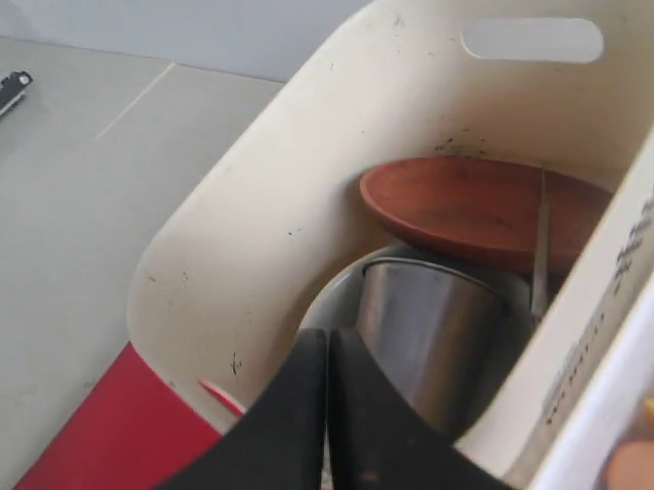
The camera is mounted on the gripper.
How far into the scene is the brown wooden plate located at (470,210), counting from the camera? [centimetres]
27.3
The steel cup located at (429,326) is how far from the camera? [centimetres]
22.6
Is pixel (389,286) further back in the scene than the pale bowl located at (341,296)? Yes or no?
No
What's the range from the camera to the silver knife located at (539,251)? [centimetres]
23.0
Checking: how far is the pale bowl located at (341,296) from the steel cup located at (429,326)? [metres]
0.064
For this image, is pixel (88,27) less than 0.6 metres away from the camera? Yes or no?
No
